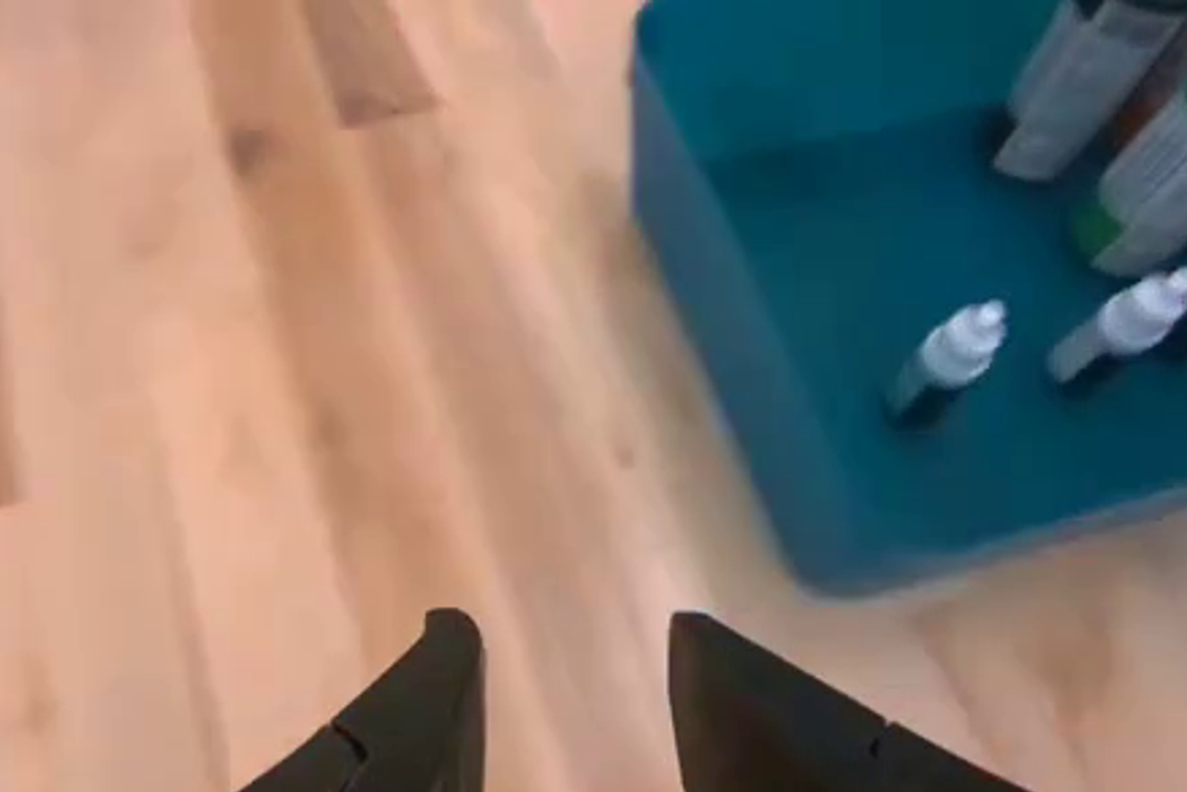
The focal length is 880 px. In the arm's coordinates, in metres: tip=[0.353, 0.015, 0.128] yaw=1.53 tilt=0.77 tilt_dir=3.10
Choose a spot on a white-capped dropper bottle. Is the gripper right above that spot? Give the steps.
White-capped dropper bottle: at (958, 351)
Spot straight below the gripper: (527, 766)
Offset right in the image ≈ 0.121 m
Offset up in the image ≈ 0.108 m
Image right, in the arm's axes = (cos(yaw), sin(yaw)) = (cos(1.53), sin(1.53)) = (0.041, 0.999)
Image up, in the arm's axes = (-sin(yaw), cos(yaw)) = (-0.999, 0.041)
Move = offset right × image right + offset up × image up = 0.121 × (0.041, 0.999) + 0.108 × (-0.999, 0.041) = (-0.103, 0.125) m
Goal = tip + move = (0.353, 0.015) + (-0.103, 0.125) = (0.250, 0.140) m
Length of the move = √((-0.103)² + 0.125²) = 0.162 m
Lined up (within 0.02 m)? 0.162 ≥ 0.02, so no
